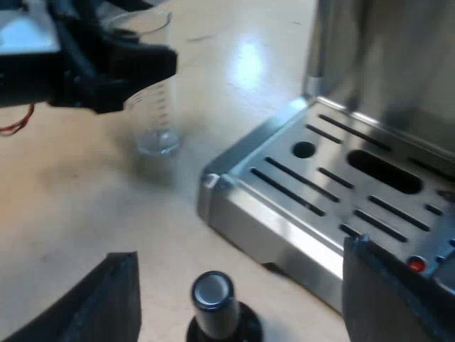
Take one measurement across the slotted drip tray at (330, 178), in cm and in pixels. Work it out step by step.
Actual size ≈ 14.6 cm
Edges: (255, 149), (439, 262)
Size in pixels = √((439 − 255)² + (262 − 149)²) = 216 px
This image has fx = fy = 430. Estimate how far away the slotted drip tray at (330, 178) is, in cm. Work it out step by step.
Distance = focal length × actual size / size in pixels = 430 × 14.6 / 216 = 29.1 cm
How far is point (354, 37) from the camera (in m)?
0.304
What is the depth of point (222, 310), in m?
0.235
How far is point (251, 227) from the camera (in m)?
0.301
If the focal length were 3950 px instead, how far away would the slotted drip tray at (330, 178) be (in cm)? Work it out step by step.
Distance = focal length × actual size / size in pixels = 3950 × 14.6 / 216 = 267.0 cm
